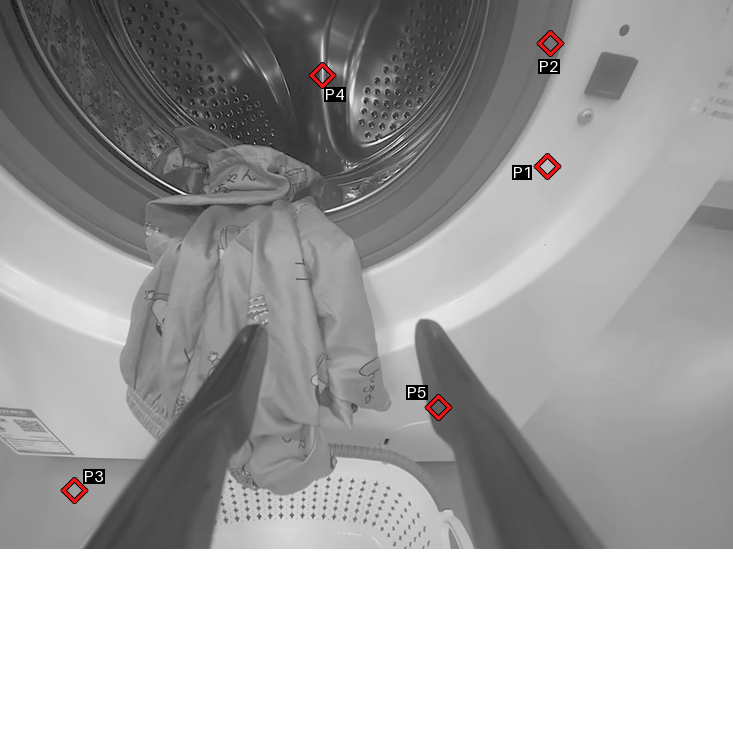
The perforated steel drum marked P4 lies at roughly 50.5 centimetres from the camera.
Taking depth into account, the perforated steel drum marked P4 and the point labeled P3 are 60.8 centimetres apart.
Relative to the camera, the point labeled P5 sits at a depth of 8.4 centimetres.
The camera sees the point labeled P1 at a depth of 23.4 centimetres.
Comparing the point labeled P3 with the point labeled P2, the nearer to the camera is the point labeled P2.
